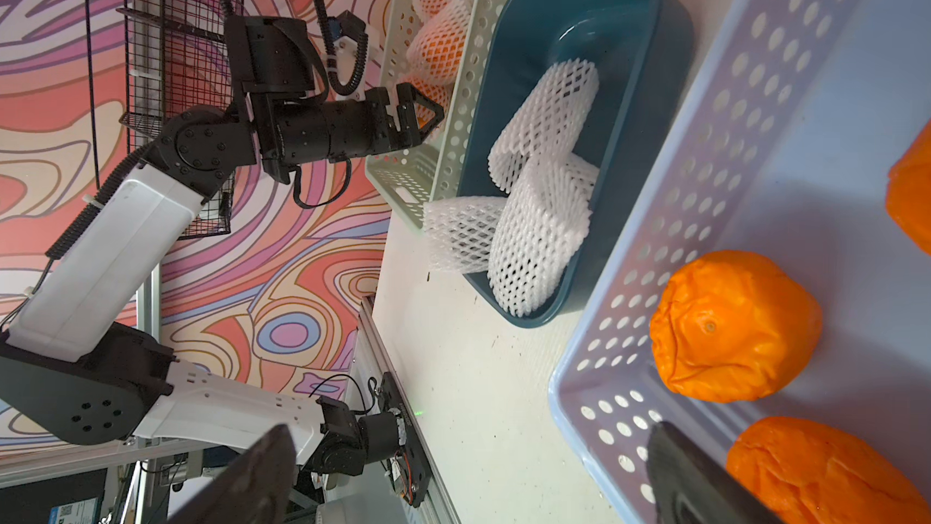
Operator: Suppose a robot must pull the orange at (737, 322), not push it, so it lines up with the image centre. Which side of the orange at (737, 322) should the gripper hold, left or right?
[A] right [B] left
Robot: B
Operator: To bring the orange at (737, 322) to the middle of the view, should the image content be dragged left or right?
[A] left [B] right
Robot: A
